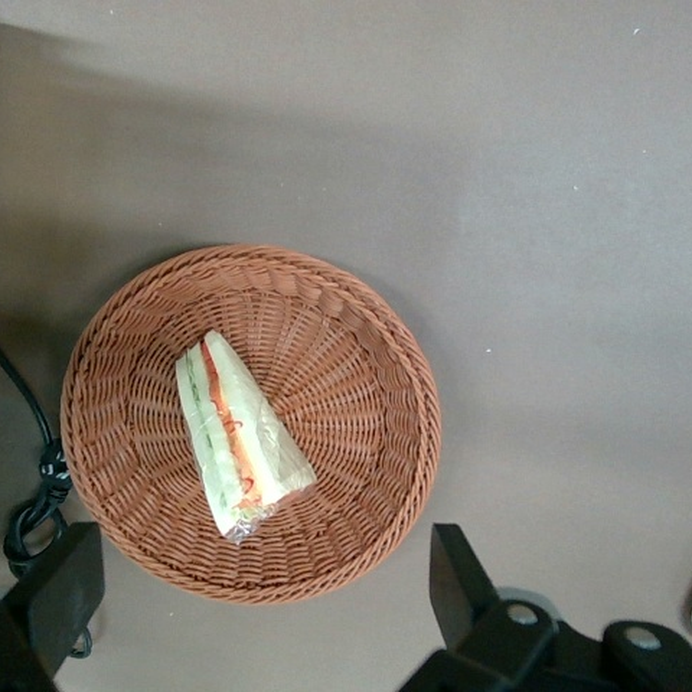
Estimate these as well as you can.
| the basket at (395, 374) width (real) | 0.29 m |
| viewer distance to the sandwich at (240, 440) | 0.38 m |
